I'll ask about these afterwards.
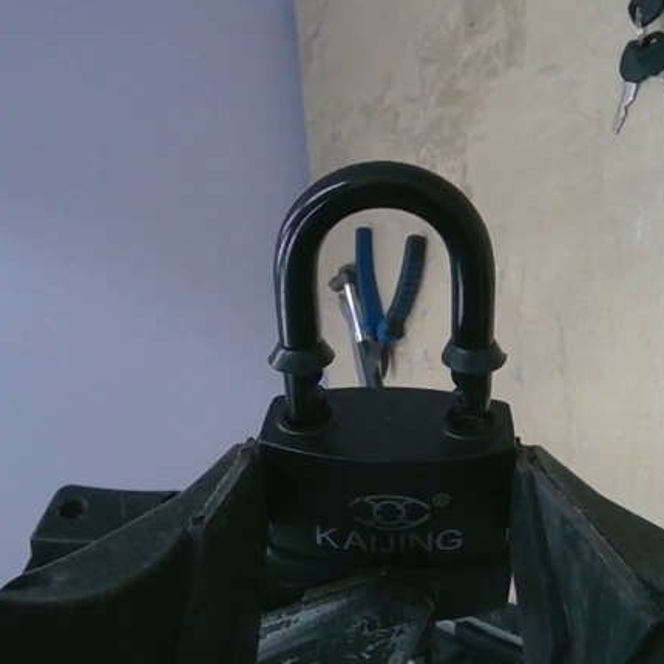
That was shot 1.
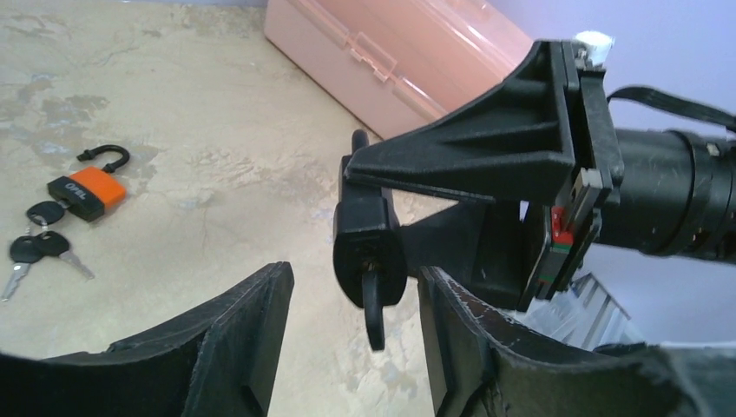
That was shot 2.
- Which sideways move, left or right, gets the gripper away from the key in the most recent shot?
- right
